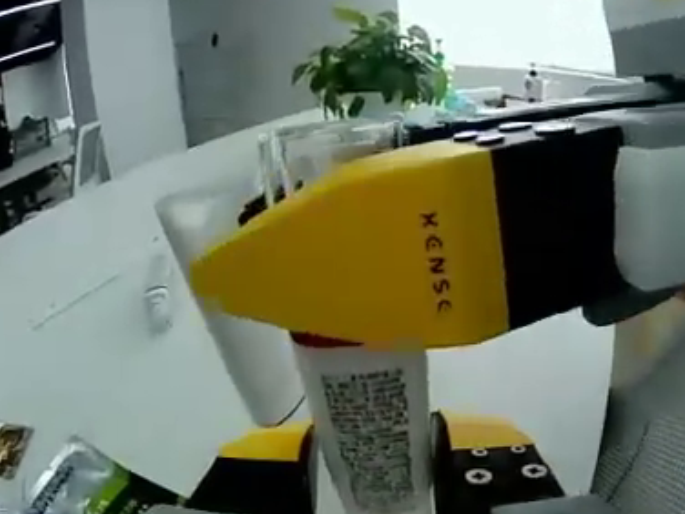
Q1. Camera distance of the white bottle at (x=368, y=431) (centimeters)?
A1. 8.7cm

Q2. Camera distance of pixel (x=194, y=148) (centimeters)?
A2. 113.0cm

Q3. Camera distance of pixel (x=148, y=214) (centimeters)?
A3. 67.3cm

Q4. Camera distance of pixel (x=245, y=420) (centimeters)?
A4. 26.7cm

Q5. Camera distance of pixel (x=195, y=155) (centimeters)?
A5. 103.9cm

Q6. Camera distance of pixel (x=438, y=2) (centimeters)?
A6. 201.0cm

